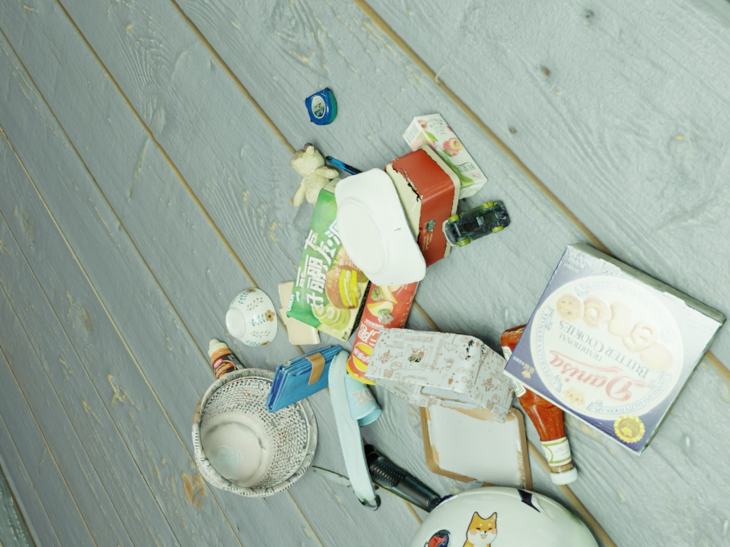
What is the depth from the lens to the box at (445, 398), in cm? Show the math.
Opposite edges: (382, 330), (532, 487)
True size across the view ≈ 30.6 cm
Size in the image = sqrt((532 - 382)^2 + (487 - 330)^2) = 217 px
Focal length ≈ 740 px
Depth = focal length * true size / size in the image = 740 * 30.6 / 217 = 104.4 cm
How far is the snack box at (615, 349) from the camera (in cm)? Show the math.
Opposite edges: (534, 308), (684, 387)
True size across the view ≈ 19.5 cm
Size in the image = sqrt((684 - 534)^2 + (387 - 308)^2) = 170 px
Depth = focal length * true size / size in the image = 740 * 19.5 / 170 = 84.9 cm
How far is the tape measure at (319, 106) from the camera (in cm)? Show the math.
Opposite edges: (317, 91), (327, 124)
True size across the view ≈ 5.5 cm
Size in the image = sqrt((327 - 317)^2 + (124 - 91)^2) = 34 px
Depth = focal length * true size / size in the image = 740 * 5.5 / 34 = 119.7 cm
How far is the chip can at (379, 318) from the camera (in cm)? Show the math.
Opposite edges: (395, 286), (364, 383)
True size across the view ≈ 15.6 cm
Size in the image = sqrt((395 - 364)^2 + (383 - 286)^2) = 102 px
Depth = focal length * true size / size in the image = 740 * 15.6 / 102 = 113.2 cm
